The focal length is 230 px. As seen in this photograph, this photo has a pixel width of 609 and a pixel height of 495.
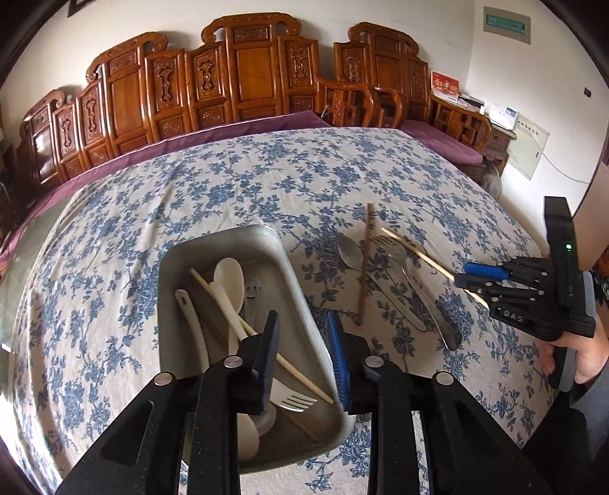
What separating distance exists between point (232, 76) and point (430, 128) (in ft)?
3.74

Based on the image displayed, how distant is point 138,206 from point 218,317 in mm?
304

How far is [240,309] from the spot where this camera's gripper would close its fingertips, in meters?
0.11

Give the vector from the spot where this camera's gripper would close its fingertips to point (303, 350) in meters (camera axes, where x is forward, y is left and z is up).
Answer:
(0.072, 0.000, -0.049)

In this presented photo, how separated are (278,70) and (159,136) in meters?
0.71

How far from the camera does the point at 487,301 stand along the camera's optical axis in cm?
17.6

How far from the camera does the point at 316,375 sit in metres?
0.19

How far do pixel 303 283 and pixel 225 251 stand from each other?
0.09m

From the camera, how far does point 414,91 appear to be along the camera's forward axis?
112.2cm

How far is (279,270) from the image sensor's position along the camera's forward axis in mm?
255

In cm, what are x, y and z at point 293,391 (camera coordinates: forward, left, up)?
(16.8, 0.9, -10.7)

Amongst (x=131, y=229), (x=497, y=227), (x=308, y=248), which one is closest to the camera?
(x=308, y=248)

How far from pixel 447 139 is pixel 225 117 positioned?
1174 millimetres

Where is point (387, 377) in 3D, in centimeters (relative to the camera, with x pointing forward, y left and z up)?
(6.8, -2.8, -4.0)

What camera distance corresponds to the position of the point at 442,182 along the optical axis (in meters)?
0.43

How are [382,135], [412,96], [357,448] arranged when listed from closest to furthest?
[357,448] → [382,135] → [412,96]

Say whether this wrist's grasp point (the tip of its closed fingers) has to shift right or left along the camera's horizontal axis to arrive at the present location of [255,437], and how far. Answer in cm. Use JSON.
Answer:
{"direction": "left", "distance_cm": 3.5}

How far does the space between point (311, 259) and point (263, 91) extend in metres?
1.13

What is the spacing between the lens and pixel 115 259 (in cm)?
26.6

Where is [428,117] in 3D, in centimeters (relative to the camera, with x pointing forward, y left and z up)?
(121.4, -84.5, 96.5)

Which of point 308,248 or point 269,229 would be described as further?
point 308,248

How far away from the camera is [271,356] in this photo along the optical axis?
9.1 centimetres

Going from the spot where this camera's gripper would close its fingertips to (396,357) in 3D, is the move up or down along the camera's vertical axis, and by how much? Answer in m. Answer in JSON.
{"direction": "down", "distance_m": 0.059}

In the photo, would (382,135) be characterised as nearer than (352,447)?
No

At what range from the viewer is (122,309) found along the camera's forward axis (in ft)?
0.70

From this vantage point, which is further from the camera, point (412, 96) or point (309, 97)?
point (412, 96)

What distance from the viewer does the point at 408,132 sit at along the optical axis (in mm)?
913
